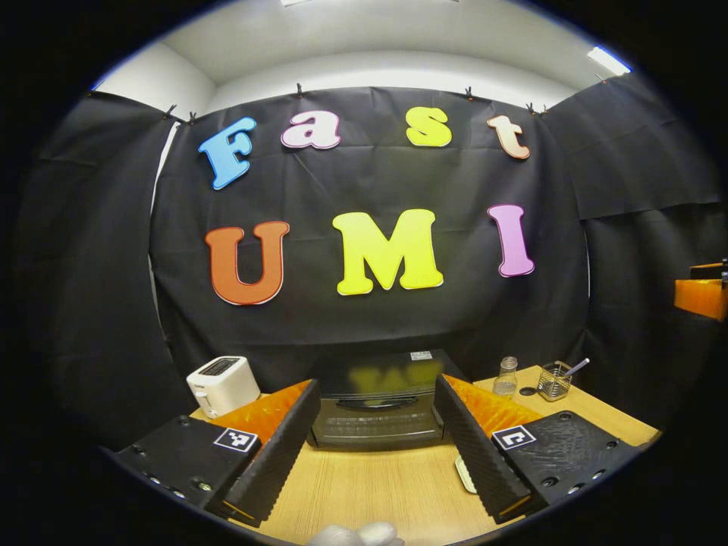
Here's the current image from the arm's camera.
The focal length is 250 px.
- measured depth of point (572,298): 693 mm
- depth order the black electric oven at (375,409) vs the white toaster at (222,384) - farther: the white toaster
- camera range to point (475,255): 736 mm
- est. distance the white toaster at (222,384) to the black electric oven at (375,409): 371 mm
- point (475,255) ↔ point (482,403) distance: 725 mm
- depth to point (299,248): 732 mm
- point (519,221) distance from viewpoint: 731 mm
